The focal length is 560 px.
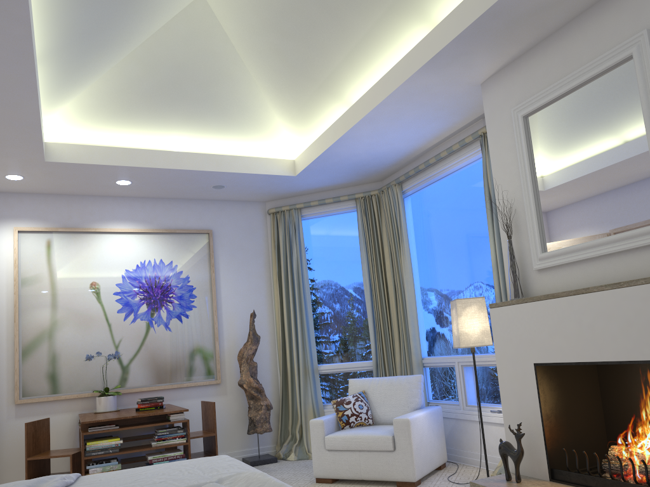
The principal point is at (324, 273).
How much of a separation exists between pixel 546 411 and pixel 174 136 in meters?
3.44

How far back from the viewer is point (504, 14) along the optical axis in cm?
276

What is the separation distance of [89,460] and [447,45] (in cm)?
387

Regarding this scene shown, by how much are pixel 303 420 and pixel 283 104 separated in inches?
111

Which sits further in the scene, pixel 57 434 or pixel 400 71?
pixel 57 434

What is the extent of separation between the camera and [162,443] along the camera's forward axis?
13.5ft

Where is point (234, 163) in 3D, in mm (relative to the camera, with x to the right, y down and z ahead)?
(-766, -930, 4760)

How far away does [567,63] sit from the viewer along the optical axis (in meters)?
2.89

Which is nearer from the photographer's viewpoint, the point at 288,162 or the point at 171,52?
the point at 171,52

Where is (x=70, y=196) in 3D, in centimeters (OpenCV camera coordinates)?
(-225, -68, 497)

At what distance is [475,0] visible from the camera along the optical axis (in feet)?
9.15

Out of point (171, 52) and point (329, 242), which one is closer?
point (171, 52)

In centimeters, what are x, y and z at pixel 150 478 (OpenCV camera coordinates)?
(-66, 77, 211)

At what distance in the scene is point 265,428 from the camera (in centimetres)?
502

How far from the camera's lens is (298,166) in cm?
493

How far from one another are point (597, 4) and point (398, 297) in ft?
9.30

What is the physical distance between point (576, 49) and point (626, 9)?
295 millimetres

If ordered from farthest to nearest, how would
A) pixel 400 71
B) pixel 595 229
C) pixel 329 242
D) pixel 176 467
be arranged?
pixel 329 242 > pixel 400 71 > pixel 595 229 > pixel 176 467

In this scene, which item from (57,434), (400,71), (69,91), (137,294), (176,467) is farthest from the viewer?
(137,294)

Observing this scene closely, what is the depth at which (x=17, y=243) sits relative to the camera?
15.4 feet

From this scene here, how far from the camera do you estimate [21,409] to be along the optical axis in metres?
4.55

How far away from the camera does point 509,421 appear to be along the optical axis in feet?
10.4

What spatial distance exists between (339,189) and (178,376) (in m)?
2.33
